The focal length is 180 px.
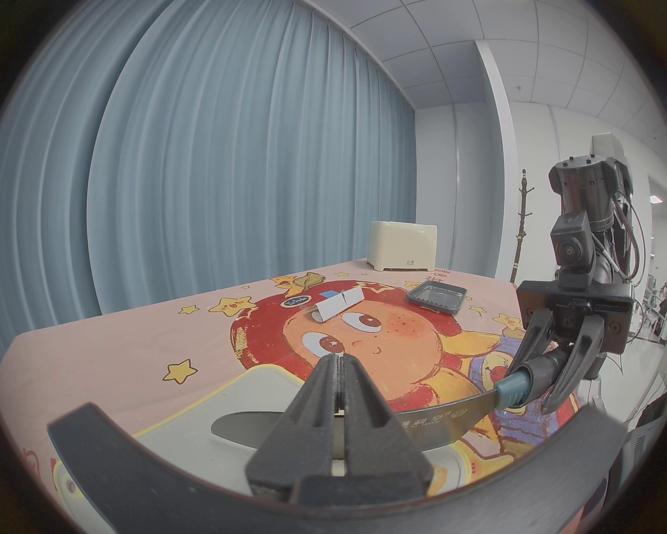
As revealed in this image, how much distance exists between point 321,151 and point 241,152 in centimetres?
54.5

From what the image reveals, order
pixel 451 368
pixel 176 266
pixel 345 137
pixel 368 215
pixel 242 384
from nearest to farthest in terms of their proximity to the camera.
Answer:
pixel 242 384 < pixel 451 368 < pixel 176 266 < pixel 345 137 < pixel 368 215

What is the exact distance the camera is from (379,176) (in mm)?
1640

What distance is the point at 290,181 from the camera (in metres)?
0.971

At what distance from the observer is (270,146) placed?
818 millimetres

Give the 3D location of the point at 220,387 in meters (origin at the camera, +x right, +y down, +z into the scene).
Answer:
(-0.105, 0.114, 0.132)

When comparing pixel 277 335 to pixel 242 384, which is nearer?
pixel 242 384

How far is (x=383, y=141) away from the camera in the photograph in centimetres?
160.3

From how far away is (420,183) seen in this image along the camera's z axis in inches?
95.30

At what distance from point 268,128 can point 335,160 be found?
54.0 cm

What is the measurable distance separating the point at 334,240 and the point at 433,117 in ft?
8.860

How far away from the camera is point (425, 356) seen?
185 millimetres

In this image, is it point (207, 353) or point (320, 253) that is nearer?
point (207, 353)

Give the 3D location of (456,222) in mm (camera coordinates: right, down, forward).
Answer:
(1771, -623, 2216)

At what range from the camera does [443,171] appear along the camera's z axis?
86.08 inches

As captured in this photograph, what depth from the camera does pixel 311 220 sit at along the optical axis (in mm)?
1147

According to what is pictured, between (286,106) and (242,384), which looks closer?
(242,384)

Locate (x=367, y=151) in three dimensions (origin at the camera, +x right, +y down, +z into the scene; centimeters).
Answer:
(31.1, -102.6, 143.1)

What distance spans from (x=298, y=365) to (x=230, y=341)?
0.099 metres

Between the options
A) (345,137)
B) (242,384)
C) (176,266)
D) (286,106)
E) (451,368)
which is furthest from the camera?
(345,137)

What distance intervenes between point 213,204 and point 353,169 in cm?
106.9

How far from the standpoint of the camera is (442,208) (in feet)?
7.571

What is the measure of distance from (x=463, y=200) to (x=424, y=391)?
9.296ft
